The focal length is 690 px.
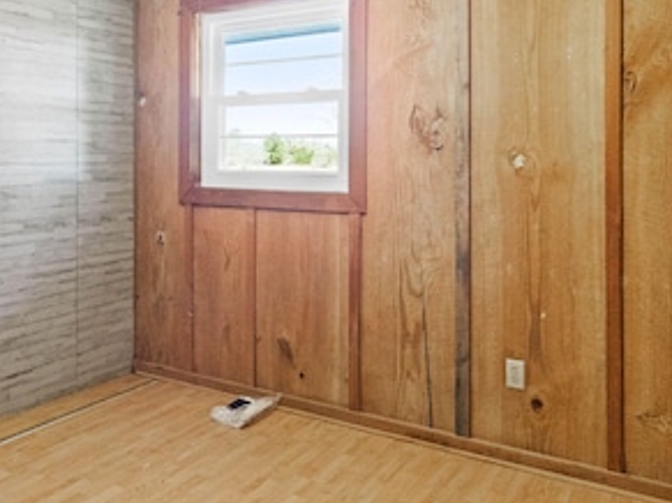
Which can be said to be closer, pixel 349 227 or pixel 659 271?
pixel 659 271

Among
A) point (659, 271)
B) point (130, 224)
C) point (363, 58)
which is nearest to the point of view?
point (659, 271)

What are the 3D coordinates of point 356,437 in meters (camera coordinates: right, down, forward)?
(0.08, 0.88, 3.27)

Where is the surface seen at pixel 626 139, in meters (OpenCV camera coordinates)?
(1.08, -0.42, 2.84)

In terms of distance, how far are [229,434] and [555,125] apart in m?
1.95

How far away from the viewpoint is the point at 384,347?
3.35 meters

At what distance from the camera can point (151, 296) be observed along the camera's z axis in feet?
13.1

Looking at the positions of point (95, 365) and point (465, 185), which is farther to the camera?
point (95, 365)

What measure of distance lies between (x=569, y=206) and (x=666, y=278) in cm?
44

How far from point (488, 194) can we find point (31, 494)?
2240mm

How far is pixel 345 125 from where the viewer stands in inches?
136

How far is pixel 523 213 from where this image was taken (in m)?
3.03

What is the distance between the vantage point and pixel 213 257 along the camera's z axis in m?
3.80

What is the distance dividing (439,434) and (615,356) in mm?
820

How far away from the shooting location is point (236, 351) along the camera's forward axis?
148 inches

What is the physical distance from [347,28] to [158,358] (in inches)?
83.9

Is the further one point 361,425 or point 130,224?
point 130,224

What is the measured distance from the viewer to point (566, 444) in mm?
2985

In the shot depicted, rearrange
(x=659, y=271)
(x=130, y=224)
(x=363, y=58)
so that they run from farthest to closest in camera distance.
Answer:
(x=130, y=224)
(x=363, y=58)
(x=659, y=271)

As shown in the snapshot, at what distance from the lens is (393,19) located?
3.27 m

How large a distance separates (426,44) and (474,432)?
1739 mm

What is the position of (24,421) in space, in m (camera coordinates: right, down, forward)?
(-1.54, 0.84, 3.19)

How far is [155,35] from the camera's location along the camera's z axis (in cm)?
391
